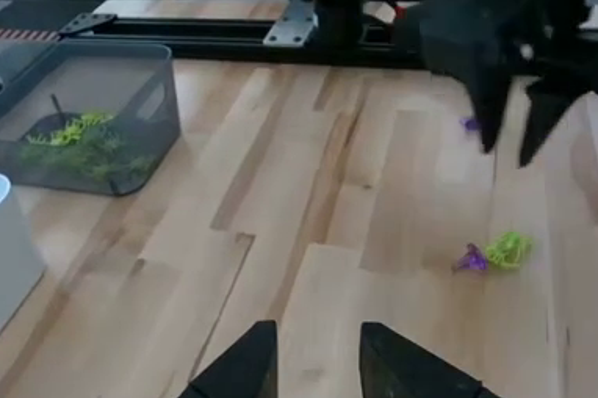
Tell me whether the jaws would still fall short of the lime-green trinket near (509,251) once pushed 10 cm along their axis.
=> yep
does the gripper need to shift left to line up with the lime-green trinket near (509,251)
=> nope
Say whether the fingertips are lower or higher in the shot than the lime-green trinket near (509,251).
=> lower
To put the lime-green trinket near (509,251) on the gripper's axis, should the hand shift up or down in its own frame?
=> down
